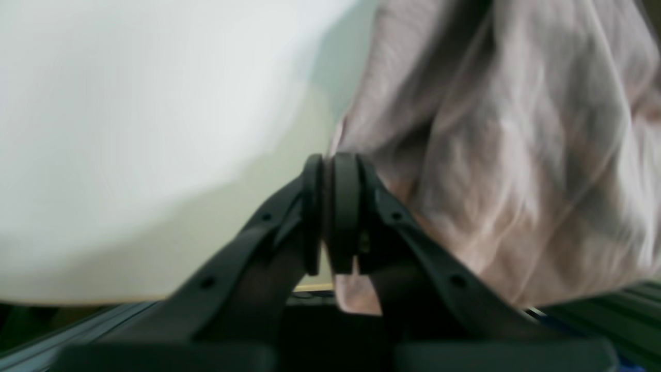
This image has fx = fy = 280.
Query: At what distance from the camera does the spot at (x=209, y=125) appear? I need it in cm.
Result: 15.0
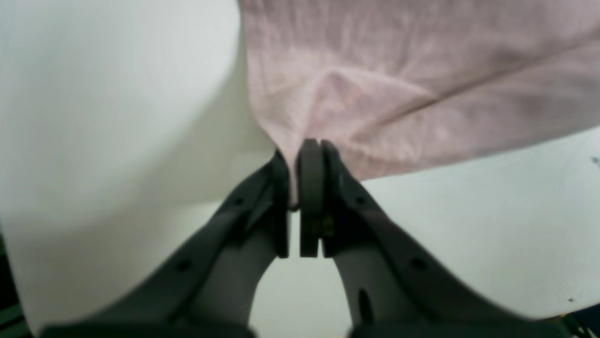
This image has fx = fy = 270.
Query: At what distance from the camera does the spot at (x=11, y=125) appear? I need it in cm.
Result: 27.2
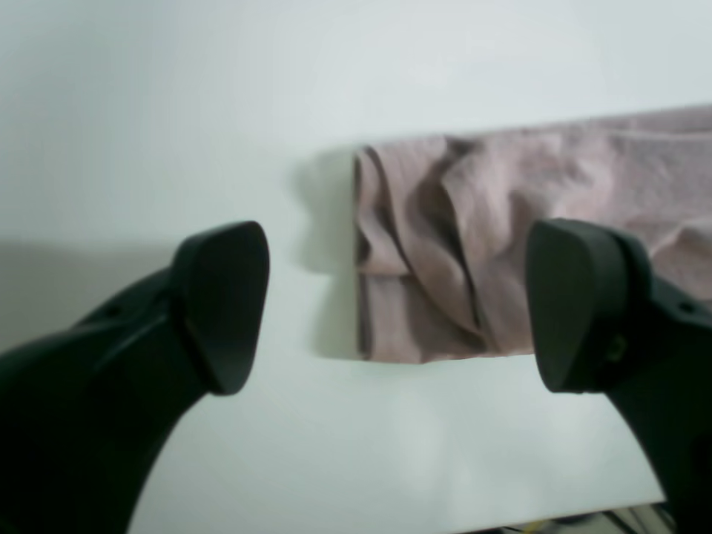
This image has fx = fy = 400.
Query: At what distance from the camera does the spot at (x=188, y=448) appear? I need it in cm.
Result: 19.6
